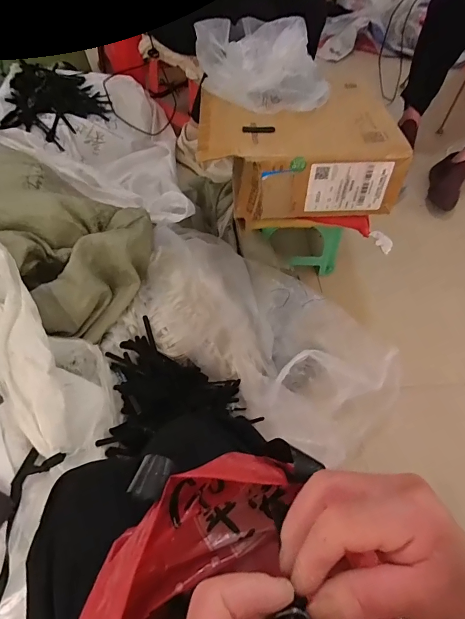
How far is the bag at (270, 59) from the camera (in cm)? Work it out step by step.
Edge pixels: (202, 86), (329, 86)
Physical size ≈ 27.3 cm
Apparent size = 329 - 202 = 127 px
Focal length ≈ 370 px
Depth = focal length · physical size / apparent size = 370 · 27.3 / 127 = 79.5 cm
